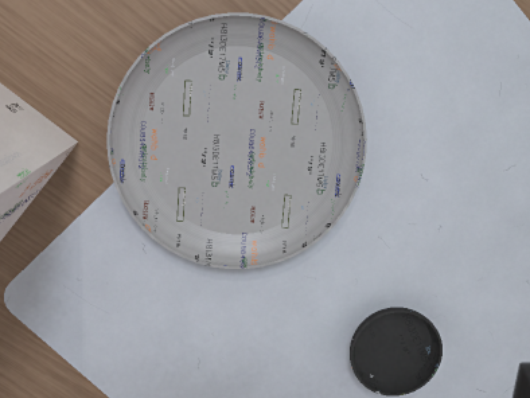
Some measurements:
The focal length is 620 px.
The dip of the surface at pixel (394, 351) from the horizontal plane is 0°.
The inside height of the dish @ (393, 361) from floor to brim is 9 mm.
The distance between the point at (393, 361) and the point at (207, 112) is 193 mm.
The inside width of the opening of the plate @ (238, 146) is 140 mm.
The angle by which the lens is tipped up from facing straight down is 15°.
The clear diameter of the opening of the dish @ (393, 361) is 54 mm.
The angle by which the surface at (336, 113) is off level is 23°.
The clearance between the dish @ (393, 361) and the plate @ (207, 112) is 60 mm.
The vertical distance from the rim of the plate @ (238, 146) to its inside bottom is 11 mm.
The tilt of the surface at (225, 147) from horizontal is 0°.
